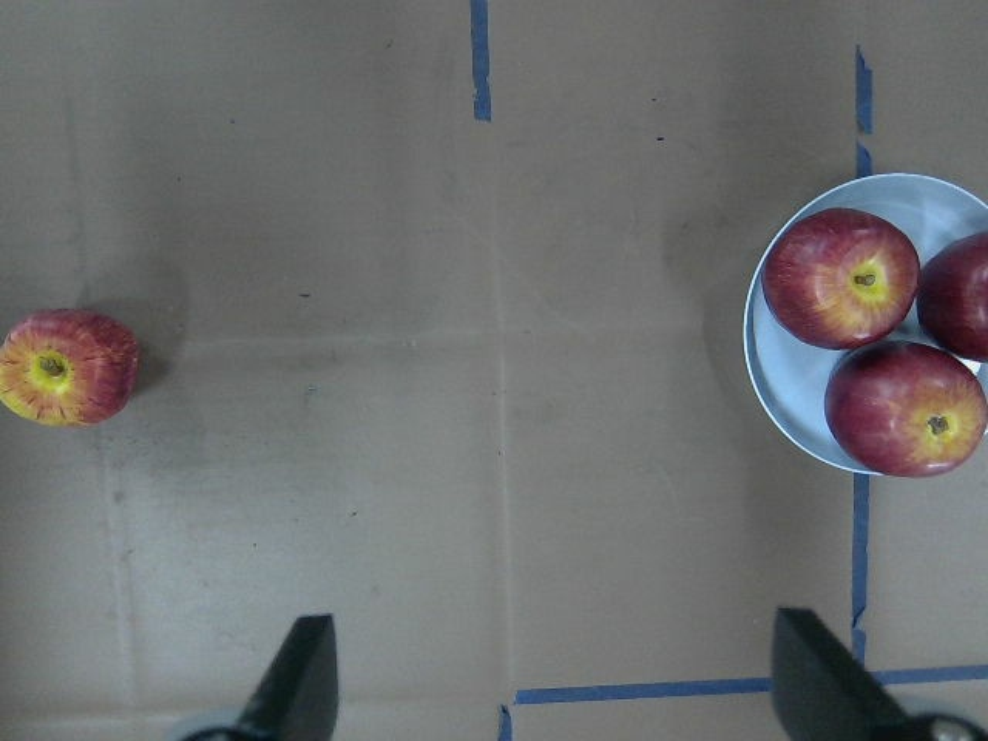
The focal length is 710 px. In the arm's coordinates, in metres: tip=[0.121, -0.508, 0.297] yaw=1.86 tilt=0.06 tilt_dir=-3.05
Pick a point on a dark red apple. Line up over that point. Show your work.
Dark red apple: pixel (903, 405)
Going straight down, the gripper lands at: (513, 446)
Offset right in the image: about 0.211 m
Offset up in the image: about 0.028 m
Image right, in the arm's axes = (cos(yaw), sin(yaw)) = (cos(1.86), sin(1.86)) = (-0.285, 0.958)
Image up, in the arm's axes = (-sin(yaw), cos(yaw)) = (-0.958, -0.285)
Move = offset right * image right + offset up * image up = 0.211 * (-0.285, 0.958) + 0.028 * (-0.958, -0.285) = (-0.087, 0.194) m
Goal = tip + move = (0.121, -0.508) + (-0.087, 0.194) = (0.034, -0.314) m
Length of the move = sqrt((-0.087)^2 + 0.194^2) = 0.213 m
Lined up before moving (within 0.02 m)? 0.213 >= 0.02, so no
